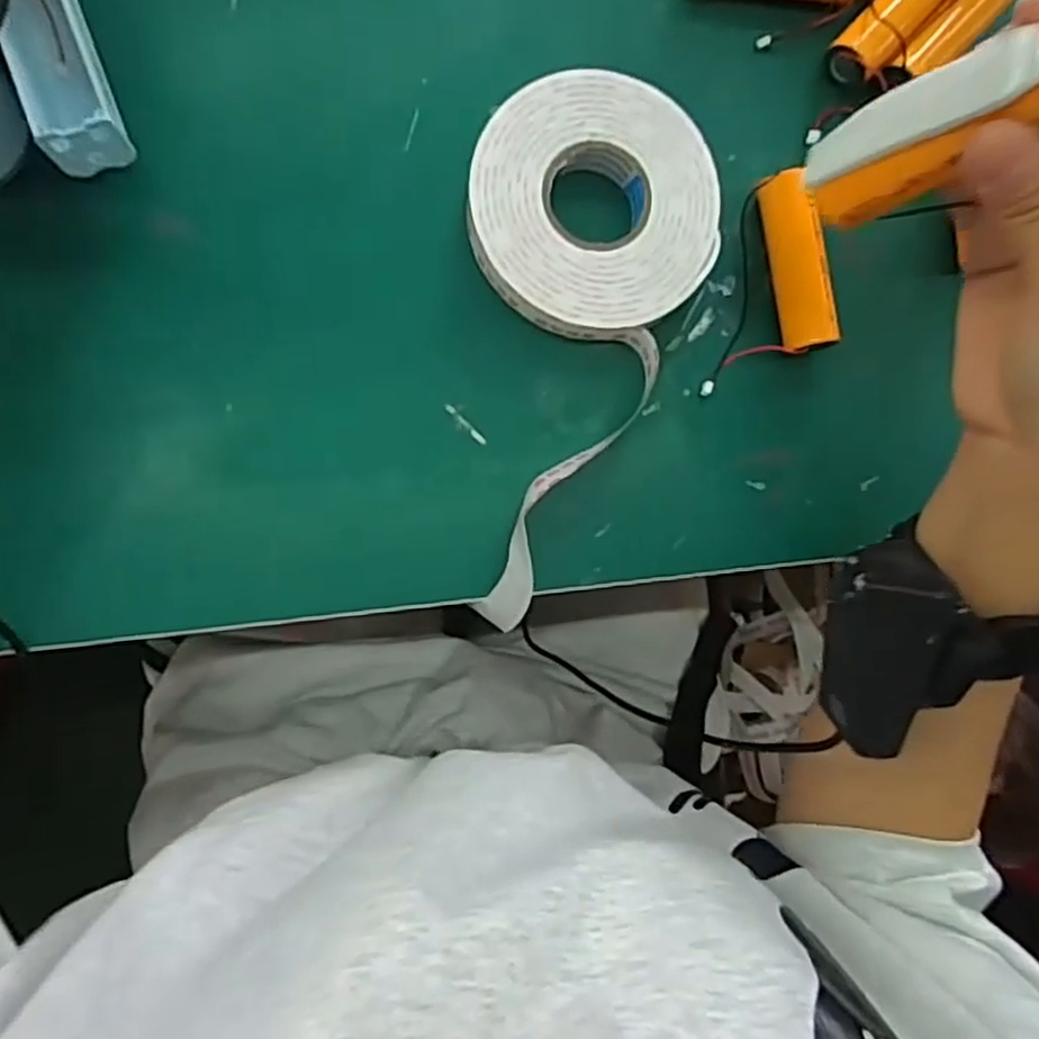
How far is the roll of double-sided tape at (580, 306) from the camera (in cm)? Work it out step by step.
Edge pixels: (520, 87), (520, 623)
True span ~ 21.4 cm
Apparent span = 623 - 87 = 536 px
Focal length ~ 780 px
Depth = focal length * true span / apparent span = 780 * 21.4 / 536 = 31.1 cm
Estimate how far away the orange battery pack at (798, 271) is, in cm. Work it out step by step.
Edge pixels: (782, 171), (812, 347)
True span ~ 7.4 cm
Apparent span = sqrt((812 - 782)**2 + (347 - 171)**2) = 179 px
Depth = focal length * true span / apparent span = 780 * 7.4 / 179 = 32.2 cm
